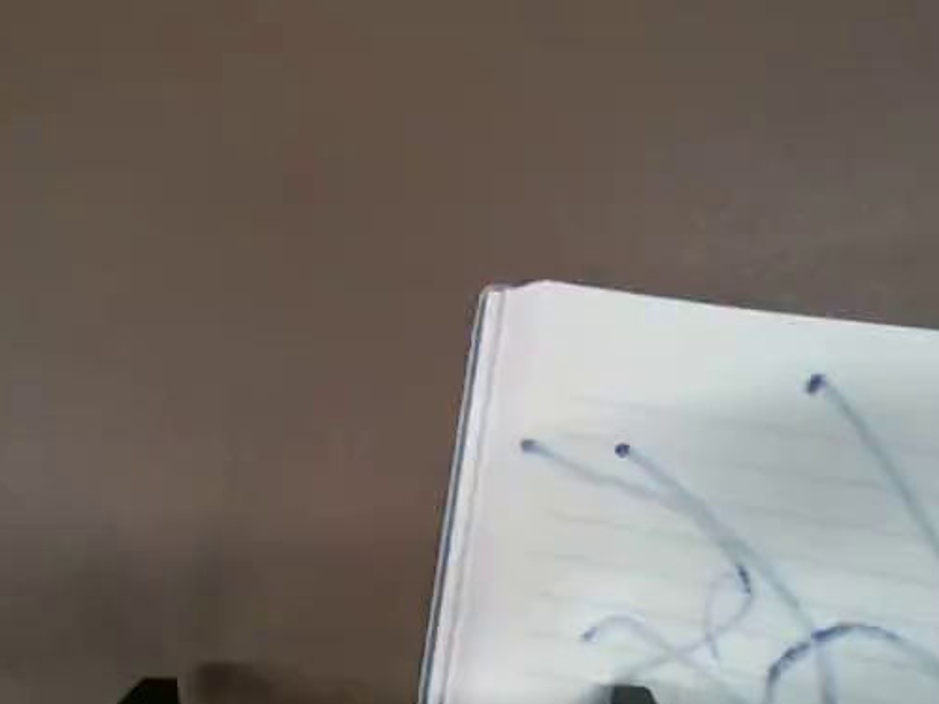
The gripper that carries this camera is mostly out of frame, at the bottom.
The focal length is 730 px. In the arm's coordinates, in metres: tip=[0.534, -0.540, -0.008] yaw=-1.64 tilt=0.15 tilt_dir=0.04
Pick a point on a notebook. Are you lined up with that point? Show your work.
Notebook: at (755, 516)
Where the gripper would land: (398, 693)
Error right in the image ≈ 0.072 m
Error up in the image ≈ 0.038 m
Image right, in the arm's axes = (cos(yaw), sin(yaw)) = (cos(-1.64), sin(-1.64)) = (-0.069, -0.998)
Image up, in the arm's axes = (-sin(yaw), cos(yaw)) = (0.998, -0.069)
Move = error right * image right + error up * image up = 0.072 * (-0.069, -0.998) + 0.038 * (0.998, -0.069) = (0.033, -0.074) m
Target = tip + move = (0.534, -0.540) + (0.033, -0.074) = (0.567, -0.614) m
Length of the move = sqrt(0.033^2 + (-0.074)^2) = 0.081 m
Lined up (within 0.02 m)? 0.081 >= 0.02, so no
